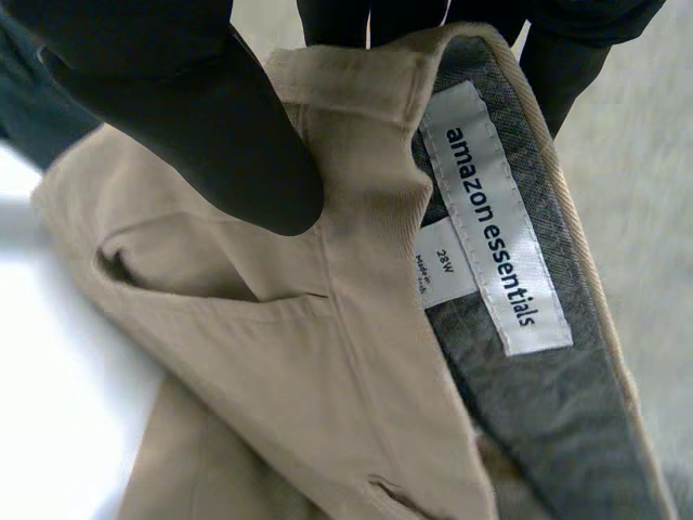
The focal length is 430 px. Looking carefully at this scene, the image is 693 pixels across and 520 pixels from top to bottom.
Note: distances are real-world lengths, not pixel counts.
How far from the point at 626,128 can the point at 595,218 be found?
12.6 cm

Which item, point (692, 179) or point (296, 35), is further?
point (296, 35)

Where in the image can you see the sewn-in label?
(493,217)

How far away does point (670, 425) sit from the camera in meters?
0.603

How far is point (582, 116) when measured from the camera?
1.944 ft

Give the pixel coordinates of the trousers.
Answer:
(326, 359)

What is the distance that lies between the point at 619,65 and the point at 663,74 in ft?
0.171

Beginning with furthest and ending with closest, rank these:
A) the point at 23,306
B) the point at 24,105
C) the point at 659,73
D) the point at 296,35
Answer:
the point at 296,35, the point at 659,73, the point at 24,105, the point at 23,306

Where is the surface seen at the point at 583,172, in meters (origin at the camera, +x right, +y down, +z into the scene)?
(0.341, -0.119, 0.602)

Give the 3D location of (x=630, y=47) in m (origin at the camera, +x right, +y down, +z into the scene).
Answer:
(0.383, -0.279, 0.562)

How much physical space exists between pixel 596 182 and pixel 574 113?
0.102 meters

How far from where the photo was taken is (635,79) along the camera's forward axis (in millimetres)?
565

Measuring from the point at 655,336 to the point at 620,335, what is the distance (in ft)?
0.137

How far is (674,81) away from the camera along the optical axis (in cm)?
55.0

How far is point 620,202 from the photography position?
58.9 centimetres

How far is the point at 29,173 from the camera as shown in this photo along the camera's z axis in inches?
16.91

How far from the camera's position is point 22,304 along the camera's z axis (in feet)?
0.986

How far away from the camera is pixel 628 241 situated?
59.2 cm
